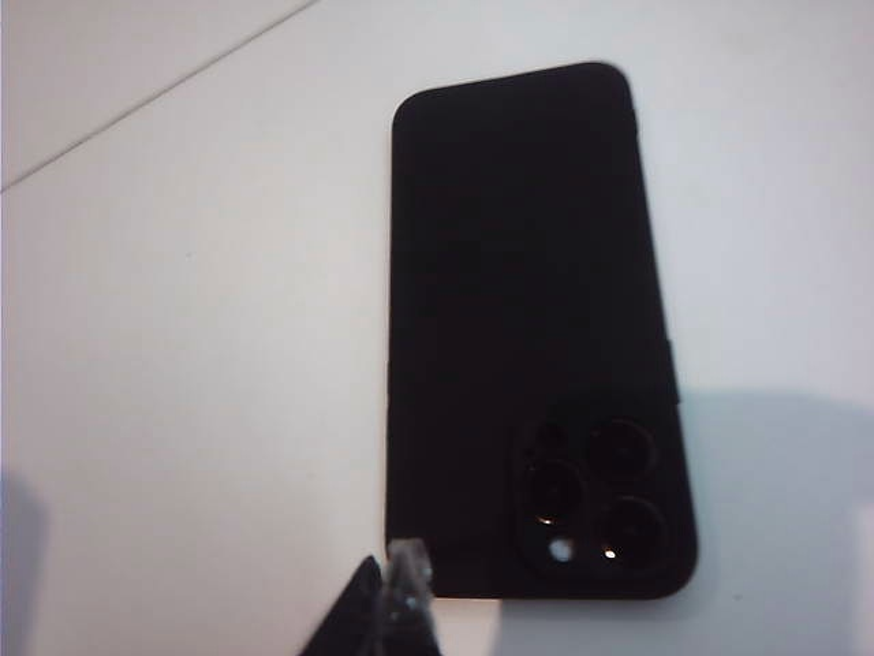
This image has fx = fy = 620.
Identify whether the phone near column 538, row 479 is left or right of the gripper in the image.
Right.
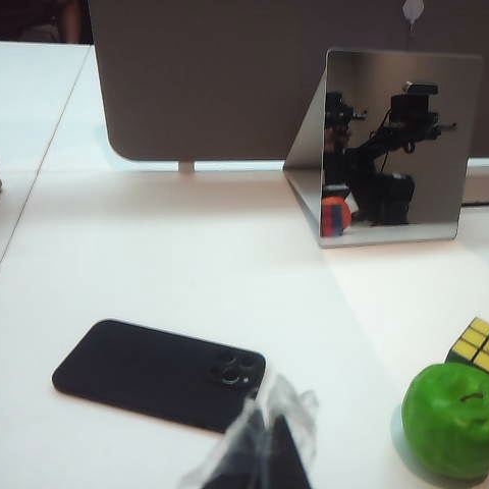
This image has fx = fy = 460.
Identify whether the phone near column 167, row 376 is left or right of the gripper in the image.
Left.
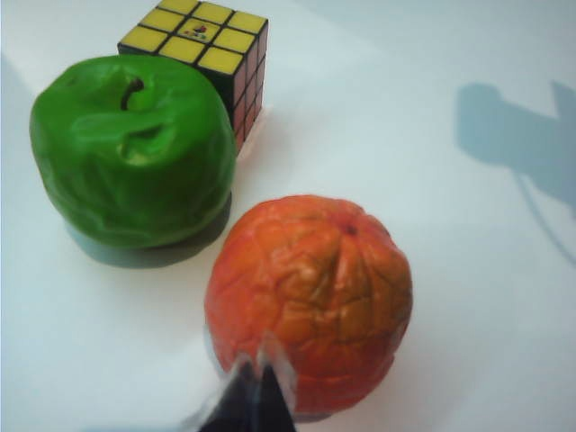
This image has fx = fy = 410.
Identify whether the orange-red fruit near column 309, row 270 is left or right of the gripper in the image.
Right.
